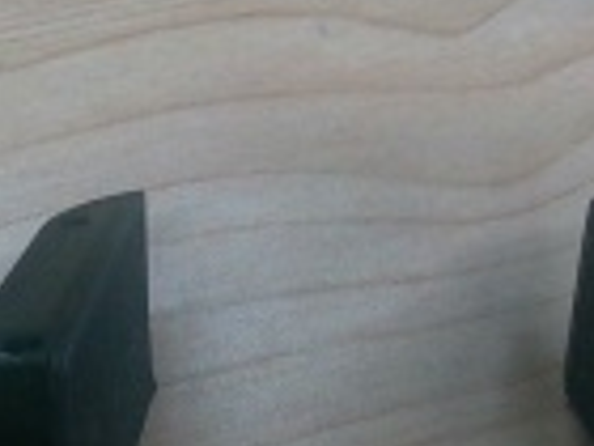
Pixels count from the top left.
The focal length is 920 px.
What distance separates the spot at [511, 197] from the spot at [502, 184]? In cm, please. 0.2 centimetres
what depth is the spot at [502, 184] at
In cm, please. 12.3 centimetres
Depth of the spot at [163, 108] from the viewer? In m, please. 0.127 metres
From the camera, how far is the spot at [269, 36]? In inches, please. 5.2 inches
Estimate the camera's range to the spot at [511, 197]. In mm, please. 122 millimetres
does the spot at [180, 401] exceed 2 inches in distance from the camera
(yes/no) Yes
